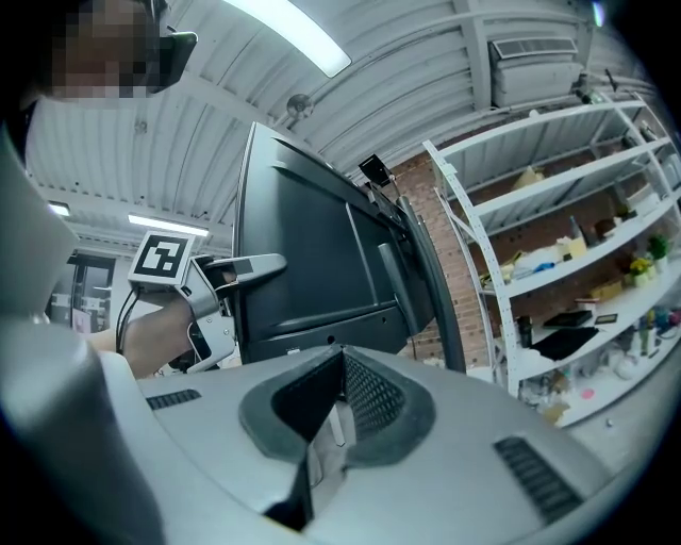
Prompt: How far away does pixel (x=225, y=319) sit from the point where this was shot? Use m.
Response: 0.144 m

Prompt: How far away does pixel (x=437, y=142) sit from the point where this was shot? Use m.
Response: 1.279 m

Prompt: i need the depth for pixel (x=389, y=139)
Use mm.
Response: 1554 mm

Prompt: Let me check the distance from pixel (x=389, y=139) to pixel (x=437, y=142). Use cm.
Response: 55.5 cm

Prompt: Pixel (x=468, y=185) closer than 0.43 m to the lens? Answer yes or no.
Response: No

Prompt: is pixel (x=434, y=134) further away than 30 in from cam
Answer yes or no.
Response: Yes

